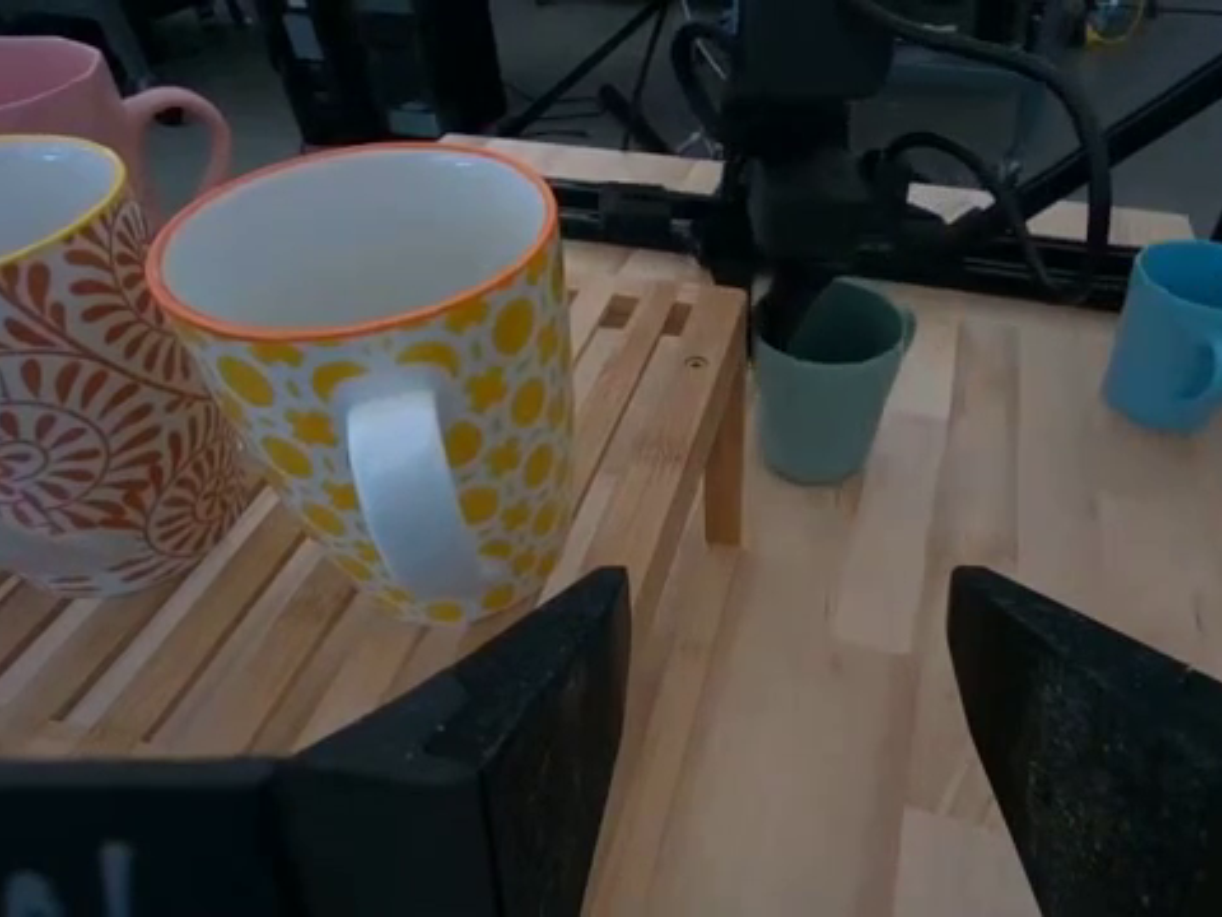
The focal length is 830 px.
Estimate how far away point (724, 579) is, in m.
0.451
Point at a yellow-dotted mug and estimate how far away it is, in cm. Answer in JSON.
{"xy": [390, 360], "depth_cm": 15.7}
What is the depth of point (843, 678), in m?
0.408
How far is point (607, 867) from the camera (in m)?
0.342
